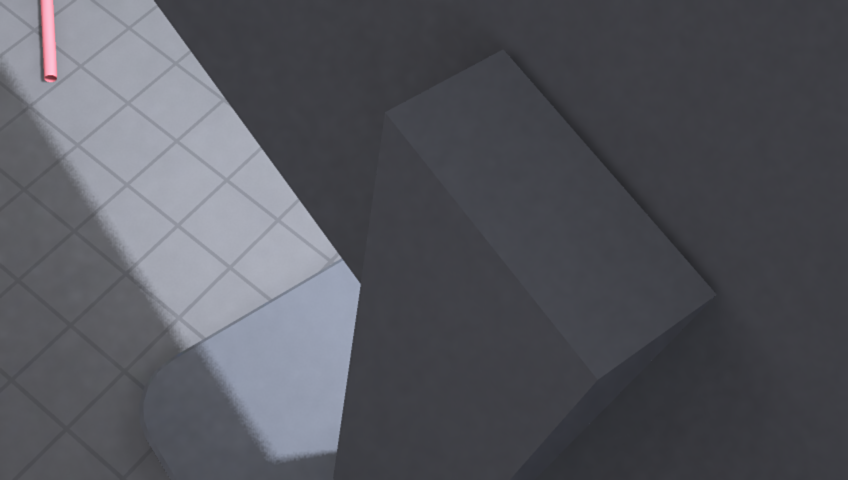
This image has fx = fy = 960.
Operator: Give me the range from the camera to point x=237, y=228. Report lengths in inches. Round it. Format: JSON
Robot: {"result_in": 18}
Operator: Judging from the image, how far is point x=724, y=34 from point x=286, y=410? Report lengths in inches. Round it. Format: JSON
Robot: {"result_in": 12}
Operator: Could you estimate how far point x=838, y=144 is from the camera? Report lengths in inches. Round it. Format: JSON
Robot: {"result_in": 5}
